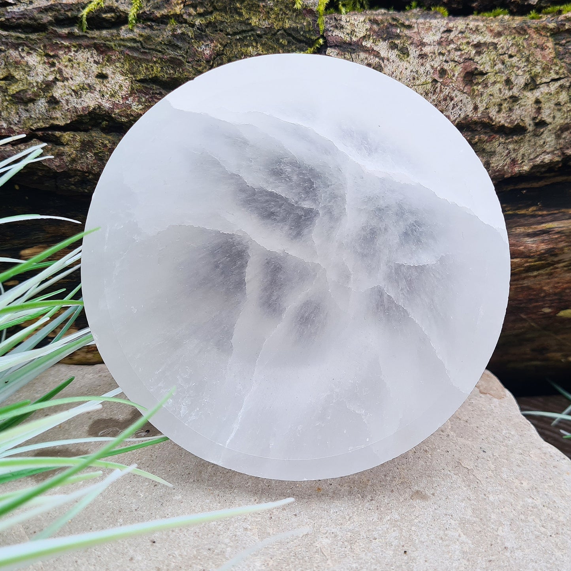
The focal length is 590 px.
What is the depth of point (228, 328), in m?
0.196
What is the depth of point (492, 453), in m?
0.237
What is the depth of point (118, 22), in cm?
23.7
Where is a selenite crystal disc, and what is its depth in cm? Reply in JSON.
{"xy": [296, 265], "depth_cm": 19.4}
